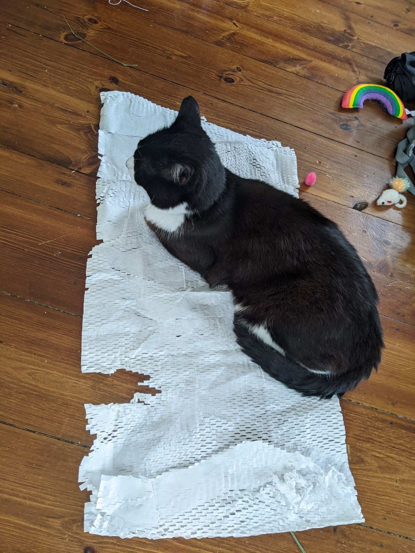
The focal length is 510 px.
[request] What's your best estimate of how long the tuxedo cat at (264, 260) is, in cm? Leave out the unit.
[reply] 42.9
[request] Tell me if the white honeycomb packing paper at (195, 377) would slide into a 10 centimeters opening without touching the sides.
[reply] no
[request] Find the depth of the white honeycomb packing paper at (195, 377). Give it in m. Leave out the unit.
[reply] 0.716
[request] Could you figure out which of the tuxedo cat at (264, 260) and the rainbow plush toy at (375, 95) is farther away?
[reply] rainbow plush toy
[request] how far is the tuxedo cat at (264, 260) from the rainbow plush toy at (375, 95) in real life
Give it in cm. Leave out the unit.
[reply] 48.9
